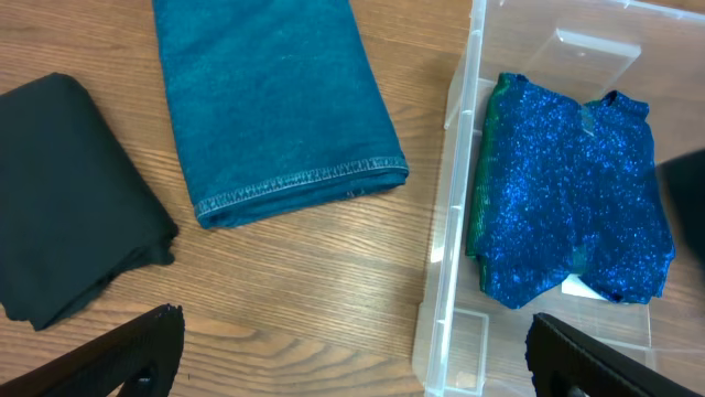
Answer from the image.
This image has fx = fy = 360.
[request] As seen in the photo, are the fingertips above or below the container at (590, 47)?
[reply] Below
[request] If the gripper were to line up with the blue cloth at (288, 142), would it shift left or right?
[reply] Left
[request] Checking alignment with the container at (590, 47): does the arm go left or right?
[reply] Right
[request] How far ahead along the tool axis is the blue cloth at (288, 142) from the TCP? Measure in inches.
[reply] 10 inches
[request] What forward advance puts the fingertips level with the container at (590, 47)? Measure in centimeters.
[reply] 32 centimeters
